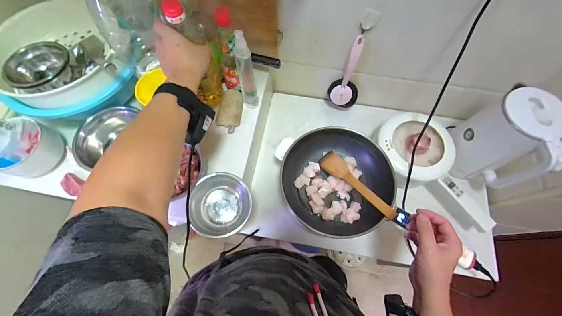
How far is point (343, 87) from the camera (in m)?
0.619
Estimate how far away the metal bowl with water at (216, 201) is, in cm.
50.2
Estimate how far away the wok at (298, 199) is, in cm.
61.1
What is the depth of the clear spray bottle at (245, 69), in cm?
52.2
